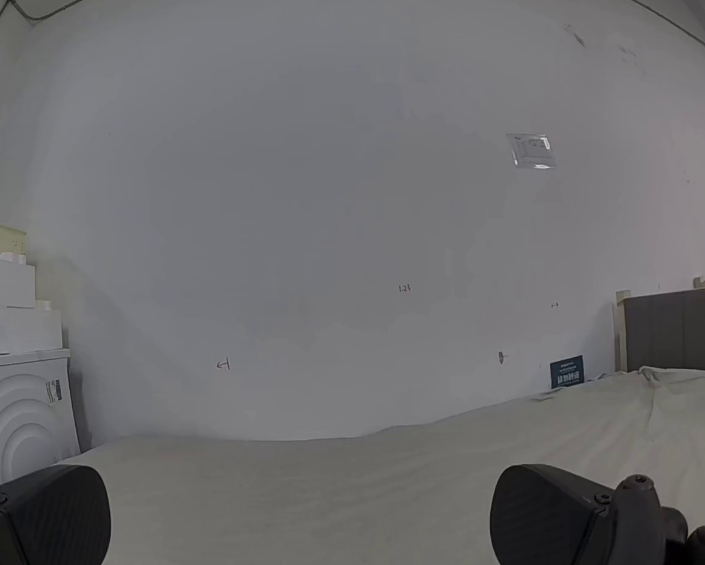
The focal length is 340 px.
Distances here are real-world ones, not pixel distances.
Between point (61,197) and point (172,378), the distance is 0.96 meters.
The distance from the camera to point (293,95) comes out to 1.23 meters.
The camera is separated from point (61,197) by 1.11 meters.
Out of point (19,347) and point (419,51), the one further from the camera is point (419,51).
